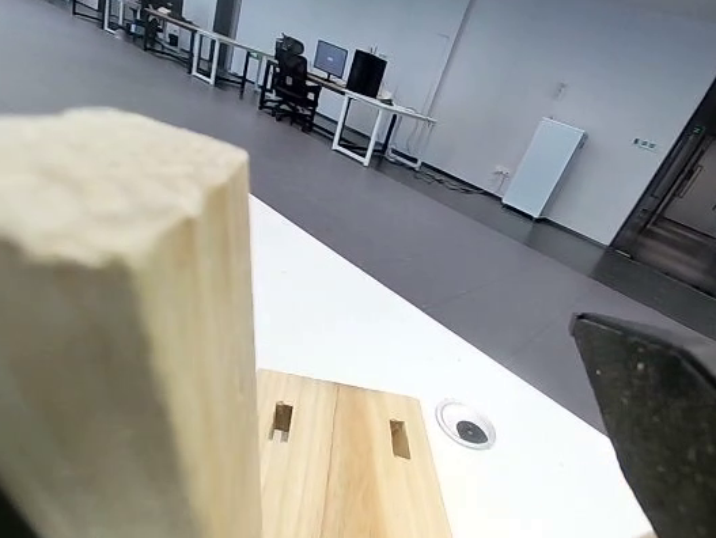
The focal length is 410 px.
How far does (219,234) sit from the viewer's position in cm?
5.1

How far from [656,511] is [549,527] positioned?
28.6cm

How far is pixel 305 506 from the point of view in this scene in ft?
0.681

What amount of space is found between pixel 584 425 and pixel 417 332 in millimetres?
203

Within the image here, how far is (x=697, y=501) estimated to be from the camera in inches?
2.27

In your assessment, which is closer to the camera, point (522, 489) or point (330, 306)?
point (522, 489)

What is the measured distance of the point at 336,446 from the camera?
25.0 cm

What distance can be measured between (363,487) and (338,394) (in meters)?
0.072

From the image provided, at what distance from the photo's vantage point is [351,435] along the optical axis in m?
0.263

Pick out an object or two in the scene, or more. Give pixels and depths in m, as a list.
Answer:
- short leg (94, 351): 0.037 m

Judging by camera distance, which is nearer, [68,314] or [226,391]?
[68,314]

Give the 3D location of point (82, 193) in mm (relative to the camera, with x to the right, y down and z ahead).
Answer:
(-27, -7, 42)

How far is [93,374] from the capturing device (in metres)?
0.038

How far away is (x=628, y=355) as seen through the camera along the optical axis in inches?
2.89

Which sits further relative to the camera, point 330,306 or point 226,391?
point 330,306

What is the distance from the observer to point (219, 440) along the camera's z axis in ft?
0.181

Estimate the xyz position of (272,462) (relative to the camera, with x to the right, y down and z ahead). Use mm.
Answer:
(-48, 109, 229)

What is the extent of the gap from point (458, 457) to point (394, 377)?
9.4 centimetres
